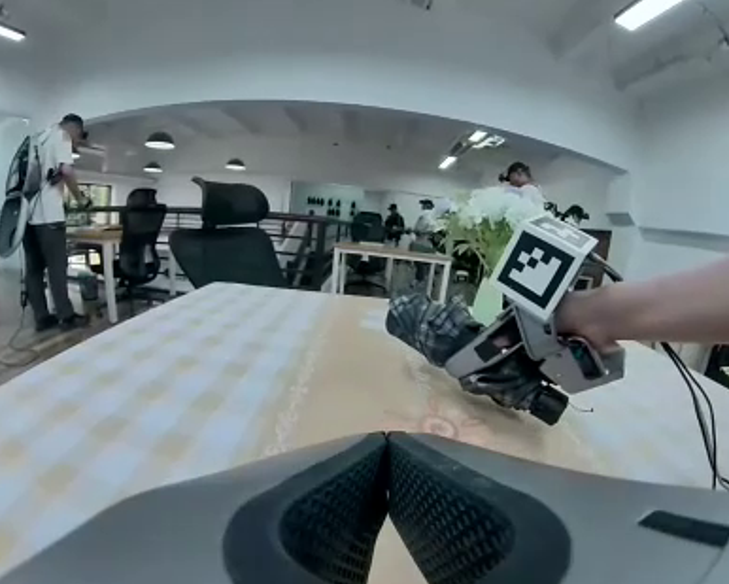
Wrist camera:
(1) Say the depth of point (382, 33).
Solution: 2.42m.
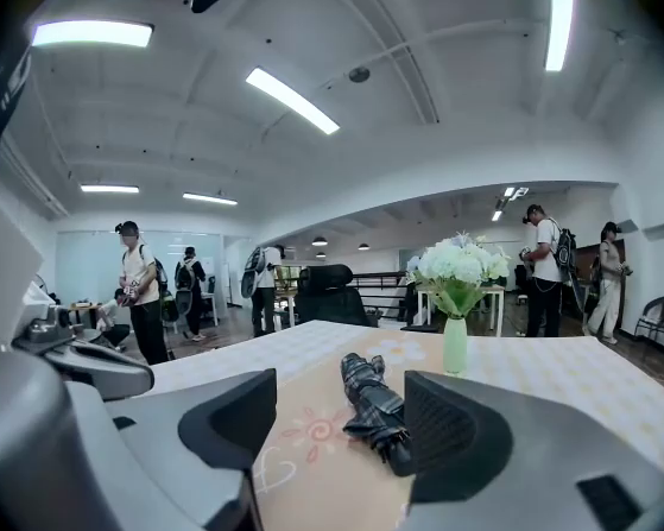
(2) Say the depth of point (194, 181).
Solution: 3.75m.
